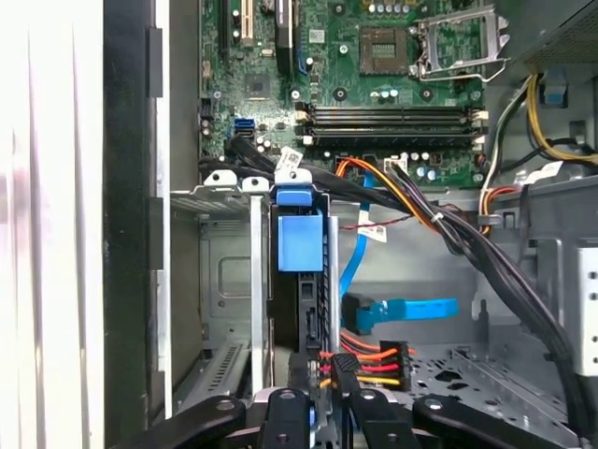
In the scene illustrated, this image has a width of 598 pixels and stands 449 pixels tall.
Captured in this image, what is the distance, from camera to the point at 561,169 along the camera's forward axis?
0.237 meters

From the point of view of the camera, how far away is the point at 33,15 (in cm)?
33.4

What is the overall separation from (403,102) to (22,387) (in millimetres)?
422

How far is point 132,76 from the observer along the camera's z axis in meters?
0.159

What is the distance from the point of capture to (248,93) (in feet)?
1.042

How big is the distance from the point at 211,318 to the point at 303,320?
170mm

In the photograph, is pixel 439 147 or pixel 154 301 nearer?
pixel 154 301

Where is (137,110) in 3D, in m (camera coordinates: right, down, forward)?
(-0.068, -0.051, 0.159)

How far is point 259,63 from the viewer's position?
31.9cm

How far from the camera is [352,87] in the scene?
321 millimetres

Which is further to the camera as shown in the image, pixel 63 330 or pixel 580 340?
pixel 63 330

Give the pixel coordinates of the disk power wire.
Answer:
(372, 357)

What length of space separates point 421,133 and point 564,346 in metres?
0.184

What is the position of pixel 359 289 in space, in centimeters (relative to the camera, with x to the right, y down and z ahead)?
(5.6, 5.5, 33.4)

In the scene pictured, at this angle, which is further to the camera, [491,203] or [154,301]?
[491,203]

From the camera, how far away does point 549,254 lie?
258 millimetres

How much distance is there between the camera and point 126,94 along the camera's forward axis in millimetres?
159

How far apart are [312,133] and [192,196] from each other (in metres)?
0.147

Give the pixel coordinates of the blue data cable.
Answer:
(397, 310)
